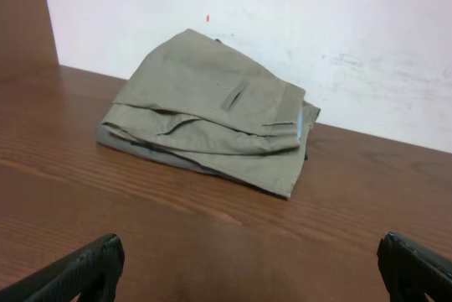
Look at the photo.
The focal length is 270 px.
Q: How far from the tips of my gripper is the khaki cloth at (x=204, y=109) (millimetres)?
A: 303
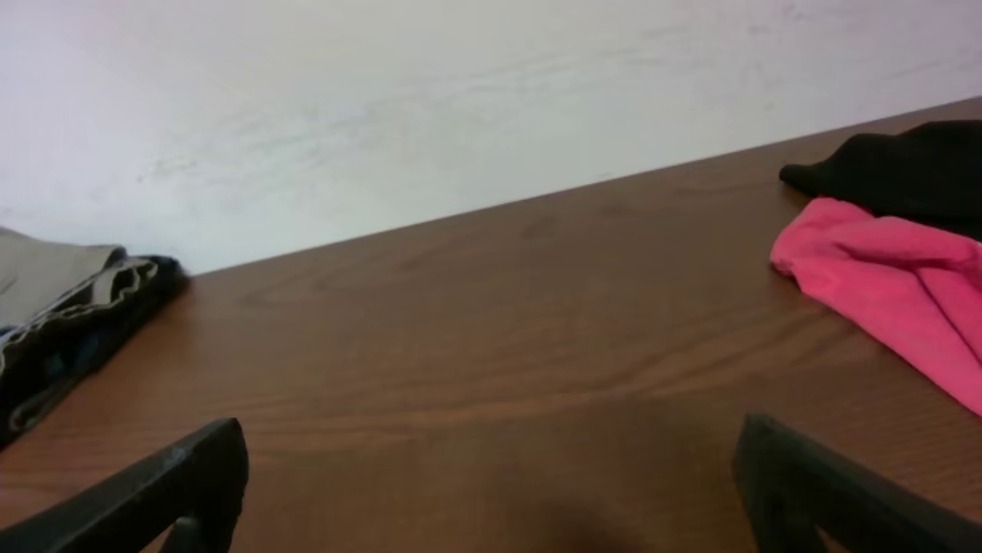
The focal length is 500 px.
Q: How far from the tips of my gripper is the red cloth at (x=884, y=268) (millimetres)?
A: 363
